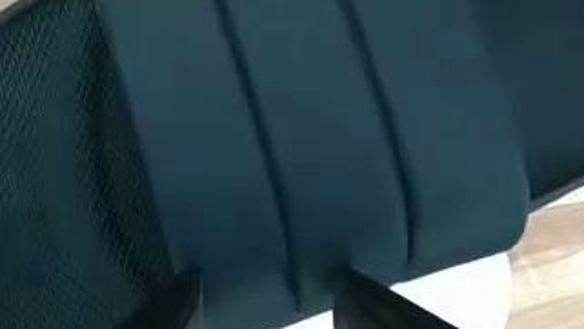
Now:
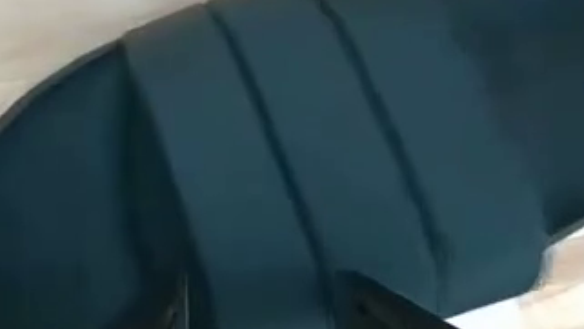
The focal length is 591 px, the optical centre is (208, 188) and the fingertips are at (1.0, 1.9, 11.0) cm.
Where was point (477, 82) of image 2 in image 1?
[472, 22]
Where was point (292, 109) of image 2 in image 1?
[265, 35]
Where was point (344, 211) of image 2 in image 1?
[316, 152]
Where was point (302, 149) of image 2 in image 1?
[274, 81]
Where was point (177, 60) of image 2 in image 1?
out of view
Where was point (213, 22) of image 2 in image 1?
out of view
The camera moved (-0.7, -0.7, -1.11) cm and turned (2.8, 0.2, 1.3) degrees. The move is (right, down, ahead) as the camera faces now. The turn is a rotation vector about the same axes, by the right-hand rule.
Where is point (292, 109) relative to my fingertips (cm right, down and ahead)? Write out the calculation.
In image 1: (265, 35)
Lens distortion: small
Without the rotation = (265, 35) rotated by (-2.8, -0.2, -1.3) degrees = (259, 64)
Shift in y = 64 - 109 = -45 px
Pixels from centre = 64 - 188 = -124 px
Depth = (focal length * move down - pixels from centre * move ahead) / shift = (591 * (-0.7) - (-124) * (-1.11)) / (-45) = (-413.7 - 137.64) / (-45) = -551.34 / (-45) = 12.3 cm
Right of the camera = (x - centre x) * depth / focal length = (292 - 208) * 12.3 / 591 = 1.7 cm
Down from the camera = (y - centre y) * depth / focal length = (109 - 188) * 12.3 / 591 = -1.6 cm
Offset = (right, down, depth) - fingertips = (1.7, -1.6, 12.3) - (1.0, 1.9, 11.0) = (0.7, -3.5, 1.3) cm
Would closing now pinch that exact spot? no
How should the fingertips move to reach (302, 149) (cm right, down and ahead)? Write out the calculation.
In image 1: (274, 81)
Lens distortion: small
Without the rotation = (274, 81) rotated by (-2.8, -0.2, -1.3) degrees = (269, 109)
Shift in y = 109 - 149 = -40 px
Pixels from centre = 109 - 188 = -79 px
Depth = (focal length * move down - pixels from centre * move ahead) / shift = (591 * (-0.7) - (-79) * (-1.11)) / (-40) = (-413.7 - 87.69) / (-40) = -501.39 / (-40) = 12.5 cm
Right of the camera = (x - centre x) * depth / focal length = (302 - 208) * 12.5 / 591 = 2.0 cm
Down from the camera = (y - centre y) * depth / focal length = (149 - 188) * 12.5 / 591 = -0.8 cm
Offset = (right, down, depth) - fingertips = (2.0, -0.8, 12.5) - (1.0, 1.9, 11.0) = (1.0, -2.7, 1.5) cm
Would closing now pinch that exact spot? no
